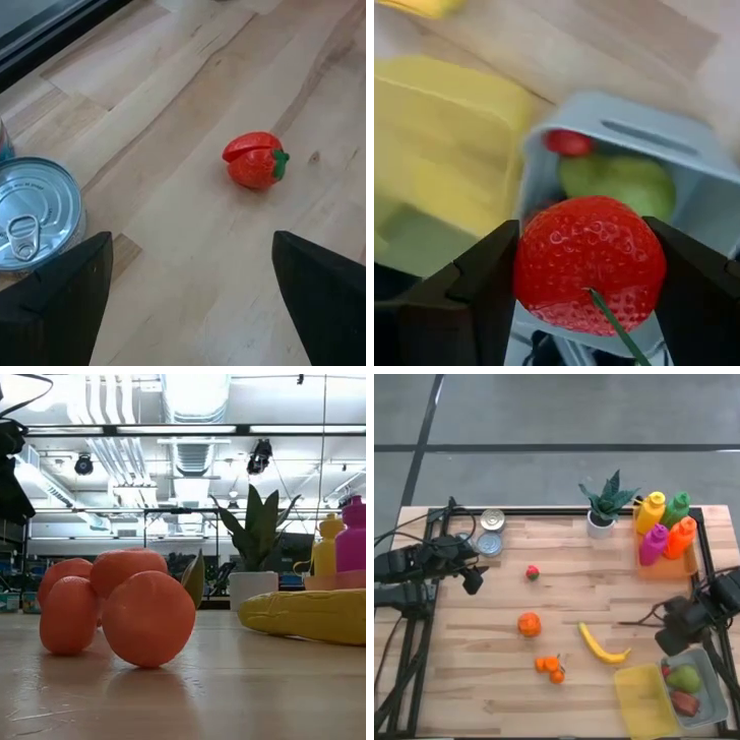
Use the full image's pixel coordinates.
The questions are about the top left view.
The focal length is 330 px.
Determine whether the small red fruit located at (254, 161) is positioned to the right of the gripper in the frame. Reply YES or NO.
YES
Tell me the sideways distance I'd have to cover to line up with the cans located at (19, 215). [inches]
4.3 inches left
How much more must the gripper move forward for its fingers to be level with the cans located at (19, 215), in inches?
4.3 inches
